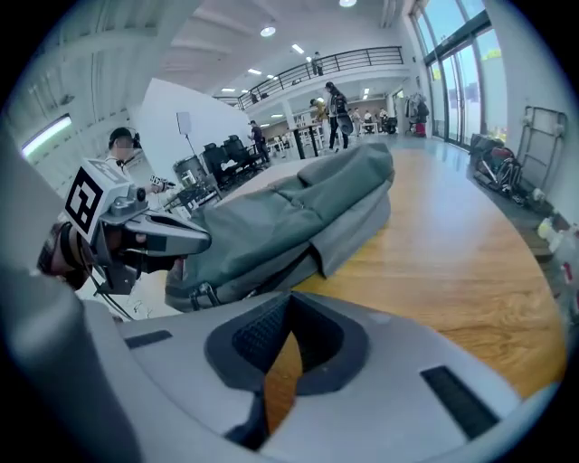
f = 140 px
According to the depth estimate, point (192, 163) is 96 in from the camera.
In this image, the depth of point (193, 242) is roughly 5 in.
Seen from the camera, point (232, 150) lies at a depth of 120 in.
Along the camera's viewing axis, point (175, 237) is 5 in out.
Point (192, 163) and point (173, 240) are 134 in apart.
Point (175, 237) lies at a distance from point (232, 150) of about 149 in.
